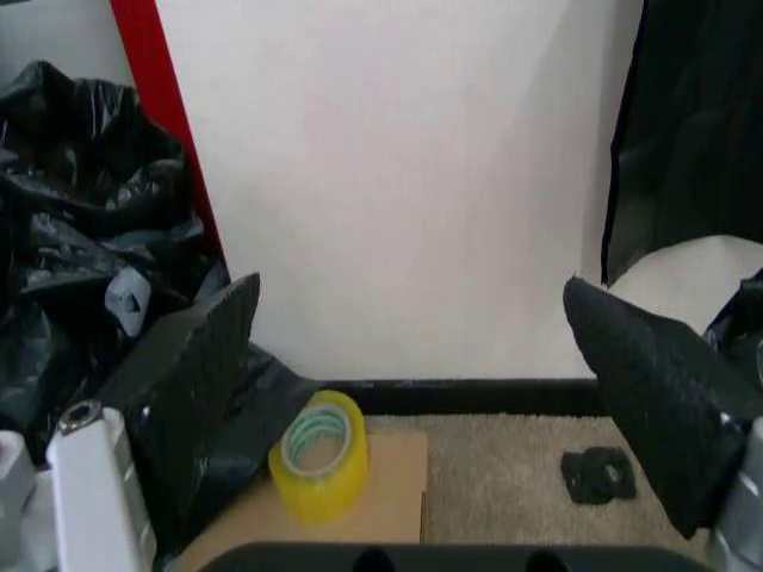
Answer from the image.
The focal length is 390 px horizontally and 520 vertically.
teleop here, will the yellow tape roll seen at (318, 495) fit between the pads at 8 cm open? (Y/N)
N
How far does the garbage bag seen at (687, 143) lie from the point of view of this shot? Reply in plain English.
Approximately 38.3 cm.
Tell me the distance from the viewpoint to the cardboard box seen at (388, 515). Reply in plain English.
The camera is 44.9 cm from the cardboard box seen at (388, 515).
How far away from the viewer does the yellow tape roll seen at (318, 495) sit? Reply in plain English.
About 44.3 cm from the camera.
